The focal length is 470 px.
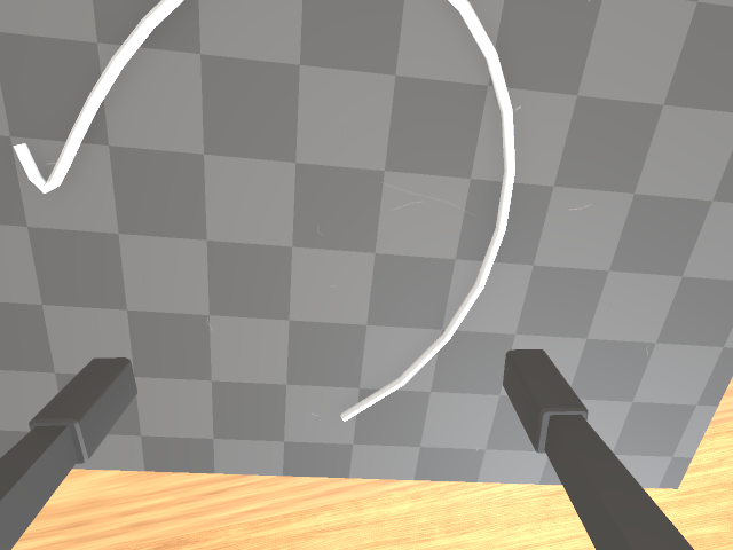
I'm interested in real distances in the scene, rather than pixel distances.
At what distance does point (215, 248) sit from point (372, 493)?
189 mm

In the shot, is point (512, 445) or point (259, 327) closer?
point (259, 327)

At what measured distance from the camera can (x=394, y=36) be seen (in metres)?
0.200

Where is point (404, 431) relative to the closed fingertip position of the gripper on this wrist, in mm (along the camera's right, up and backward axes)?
(34, -72, -176)

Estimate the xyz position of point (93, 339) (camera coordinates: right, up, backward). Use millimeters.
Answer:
(-145, -34, -250)

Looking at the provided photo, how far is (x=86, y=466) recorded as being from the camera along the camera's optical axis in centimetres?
28.4

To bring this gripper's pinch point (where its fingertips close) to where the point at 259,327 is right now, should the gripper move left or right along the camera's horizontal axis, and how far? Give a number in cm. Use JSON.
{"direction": "left", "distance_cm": 4.6}

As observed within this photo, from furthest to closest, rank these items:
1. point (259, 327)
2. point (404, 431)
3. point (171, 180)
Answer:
point (404, 431)
point (259, 327)
point (171, 180)

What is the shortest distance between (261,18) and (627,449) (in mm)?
320

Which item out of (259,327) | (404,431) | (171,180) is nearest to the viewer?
(171,180)

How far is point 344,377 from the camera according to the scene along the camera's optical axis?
268 mm

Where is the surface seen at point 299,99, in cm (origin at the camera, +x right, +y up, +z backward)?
(-3.0, 7.7, -20.8)

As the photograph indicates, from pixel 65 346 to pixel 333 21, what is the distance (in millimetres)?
212

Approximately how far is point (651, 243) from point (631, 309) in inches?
1.53

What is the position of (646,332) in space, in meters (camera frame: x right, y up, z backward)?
(0.158, -0.033, -0.267)

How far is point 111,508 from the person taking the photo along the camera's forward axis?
30.0cm

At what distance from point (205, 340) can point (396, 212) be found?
123mm

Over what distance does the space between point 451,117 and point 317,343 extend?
0.440 feet

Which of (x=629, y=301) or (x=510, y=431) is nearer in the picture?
(x=629, y=301)

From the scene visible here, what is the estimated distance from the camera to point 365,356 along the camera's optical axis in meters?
0.264

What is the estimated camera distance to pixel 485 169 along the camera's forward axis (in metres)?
0.225

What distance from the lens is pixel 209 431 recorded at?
0.278 m

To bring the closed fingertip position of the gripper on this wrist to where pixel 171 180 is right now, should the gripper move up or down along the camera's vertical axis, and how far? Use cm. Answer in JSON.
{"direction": "up", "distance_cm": 6.7}

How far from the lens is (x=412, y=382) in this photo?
272 mm

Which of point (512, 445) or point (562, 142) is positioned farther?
point (512, 445)

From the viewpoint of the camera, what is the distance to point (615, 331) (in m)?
0.266

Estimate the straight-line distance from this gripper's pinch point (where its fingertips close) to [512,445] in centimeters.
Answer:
22.7
